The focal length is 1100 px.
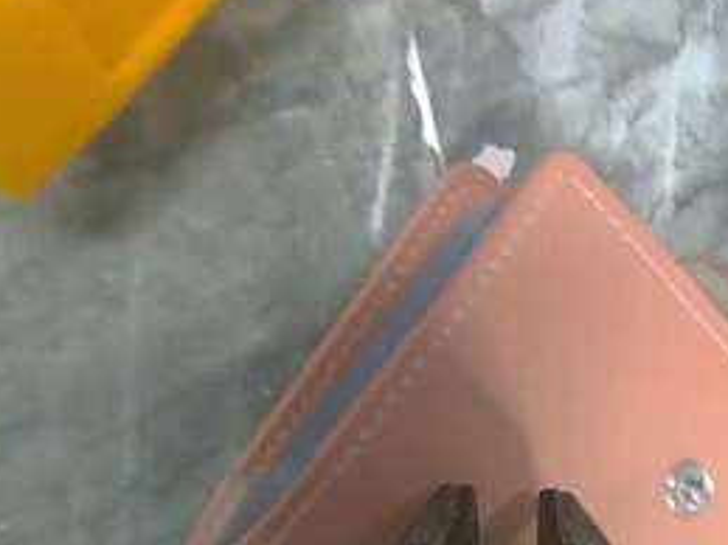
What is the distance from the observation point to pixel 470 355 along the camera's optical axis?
15.0 cm

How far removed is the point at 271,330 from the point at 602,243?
5.0 centimetres

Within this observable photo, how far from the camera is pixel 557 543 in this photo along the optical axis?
123 millimetres

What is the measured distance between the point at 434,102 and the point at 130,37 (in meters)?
0.063

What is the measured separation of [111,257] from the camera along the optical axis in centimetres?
15.1

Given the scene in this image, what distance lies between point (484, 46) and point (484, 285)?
1.68 inches

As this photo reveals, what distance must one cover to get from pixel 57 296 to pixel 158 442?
2.4 centimetres

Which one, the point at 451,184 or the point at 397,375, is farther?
the point at 451,184

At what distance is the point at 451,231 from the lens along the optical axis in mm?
164

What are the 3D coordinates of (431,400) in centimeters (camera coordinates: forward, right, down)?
(14.7, 0.9, 1.7)

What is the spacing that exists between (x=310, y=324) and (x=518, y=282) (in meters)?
0.031

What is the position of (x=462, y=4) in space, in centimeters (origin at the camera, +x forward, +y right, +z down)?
(17.1, 1.5, -4.0)

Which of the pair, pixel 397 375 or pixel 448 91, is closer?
pixel 397 375

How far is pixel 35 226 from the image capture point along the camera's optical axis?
0.482ft

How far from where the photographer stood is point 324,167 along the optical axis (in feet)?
0.533

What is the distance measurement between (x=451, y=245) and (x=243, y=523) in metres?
0.049

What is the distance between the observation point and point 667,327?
16.4 cm

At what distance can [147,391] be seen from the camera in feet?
0.504

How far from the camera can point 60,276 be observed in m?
0.148

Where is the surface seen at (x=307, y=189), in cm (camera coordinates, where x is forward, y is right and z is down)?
(16.2, -0.8, -1.2)
